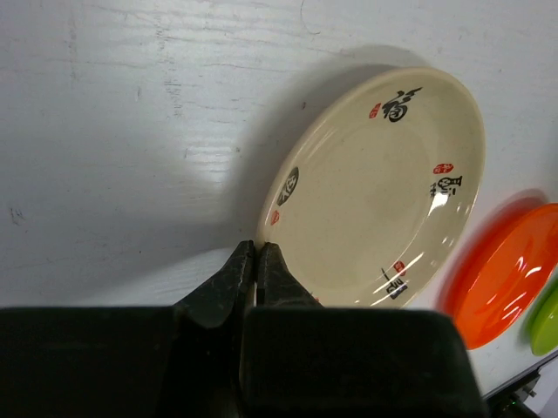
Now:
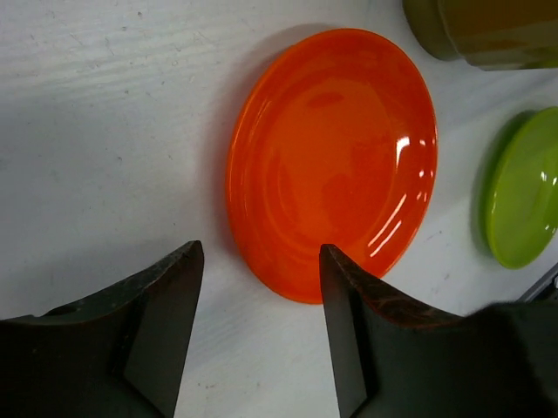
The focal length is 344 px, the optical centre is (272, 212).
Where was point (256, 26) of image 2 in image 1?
[517, 187]
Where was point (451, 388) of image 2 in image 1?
on the gripper
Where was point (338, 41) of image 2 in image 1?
[551, 209]
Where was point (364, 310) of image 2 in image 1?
on the gripper
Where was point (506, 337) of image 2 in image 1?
on the gripper
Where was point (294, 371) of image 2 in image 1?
hidden
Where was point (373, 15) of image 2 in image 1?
out of view
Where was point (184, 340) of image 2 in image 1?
on the gripper
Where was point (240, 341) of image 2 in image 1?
hidden
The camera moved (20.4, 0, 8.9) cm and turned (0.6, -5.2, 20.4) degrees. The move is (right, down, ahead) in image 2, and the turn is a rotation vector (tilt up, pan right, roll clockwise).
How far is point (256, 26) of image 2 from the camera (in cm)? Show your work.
Same point in image 1: (517, 187)
Lens distortion: small
Without the rotation = (517, 187) rotated by (-0.6, 5.2, -20.4) degrees = (540, 94)
Parallax in x = 540 - 256 = 284 px
Pixels from centre = 540 - 272 = 268 px
Depth = (focal length * move right - pixels from centre * move ahead) / parallax = (344 * 20.4 - 268 * 8.9) / 284 = (7017.6 - 2385.2) / 284 = 4632.4 / 284 = 16.3 cm
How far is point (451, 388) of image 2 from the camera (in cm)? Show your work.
Same point in image 1: it moves with the camera, so can't triangulate
Depth: about 4.6 cm
